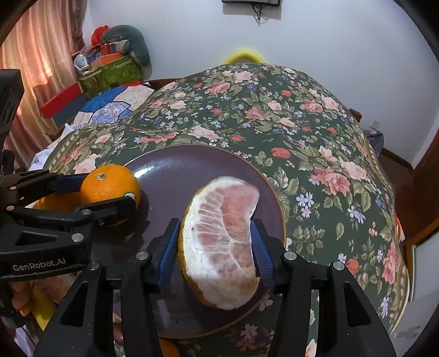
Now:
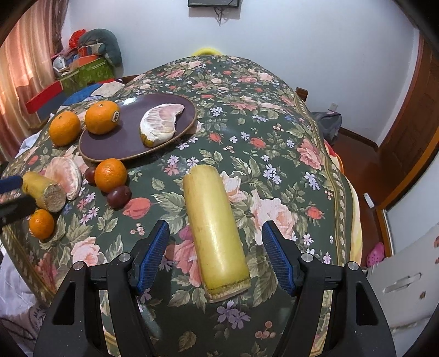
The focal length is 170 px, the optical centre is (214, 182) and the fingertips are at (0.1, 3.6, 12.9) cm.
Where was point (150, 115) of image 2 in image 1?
[204, 218]
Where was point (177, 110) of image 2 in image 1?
[252, 206]
